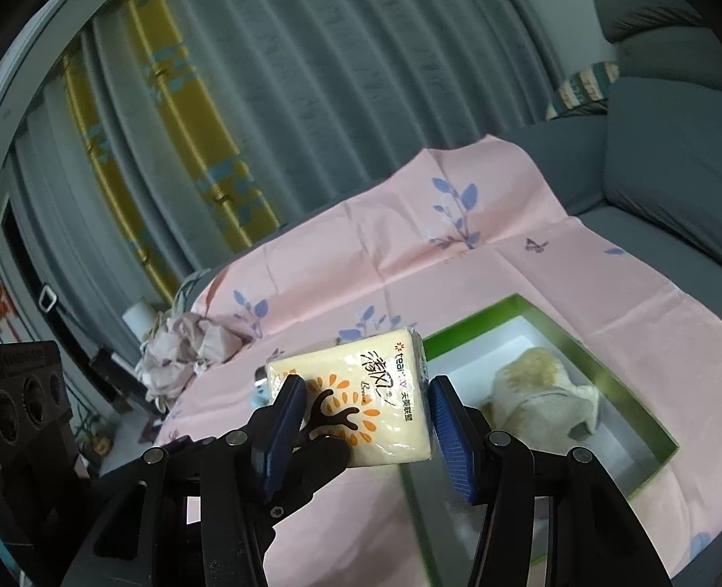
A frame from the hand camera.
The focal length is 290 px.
Query: At what distance from the camera does the surface at (116, 327) appear? Reply in plain English.
Result: It's about 126.7 cm away.
Query: At what distance from the camera does the surface at (265, 490) appear? Reply in plain English.
Result: It's about 6.5 cm away.
Query: At what distance from the camera does the tissue pack at (364, 409) appear? Reply in plain English.
Result: It's about 10.5 cm away.
Query: At what distance from the camera does the surface at (490, 455) appear? Reply in plain English.
Result: It's about 6.9 cm away.
Query: At what distance from the camera does the surface at (477, 530) appear? Reply in plain English.
Result: It's about 17.8 cm away.
Query: At what distance from the camera does the surface at (214, 371) appear? Reply in plain English.
Result: It's about 68.6 cm away.
Query: What is the range offset of the surface at (318, 306) behind the surface at (592, 373)? Reply in plain English.
Result: By about 52.2 cm.
